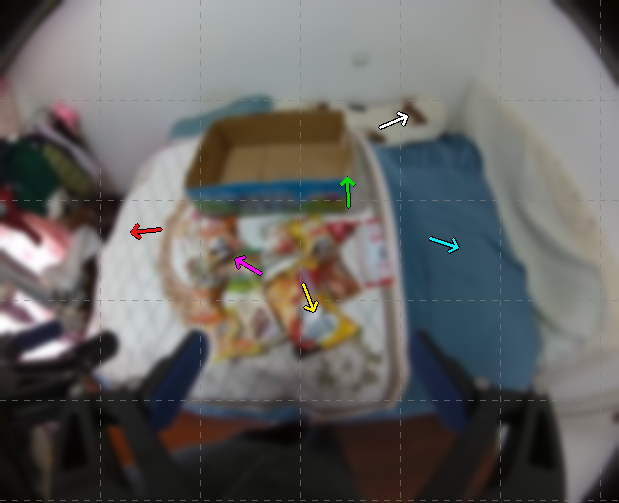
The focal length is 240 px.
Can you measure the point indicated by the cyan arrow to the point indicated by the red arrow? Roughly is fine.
My estimate is 1062mm.
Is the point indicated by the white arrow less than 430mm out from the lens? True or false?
false
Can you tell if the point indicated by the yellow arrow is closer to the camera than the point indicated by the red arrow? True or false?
true
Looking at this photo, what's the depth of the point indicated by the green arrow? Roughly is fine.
Roughly 419mm from the viewpoint.
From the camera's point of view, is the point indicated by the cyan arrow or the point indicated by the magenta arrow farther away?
That's the point indicated by the cyan arrow.
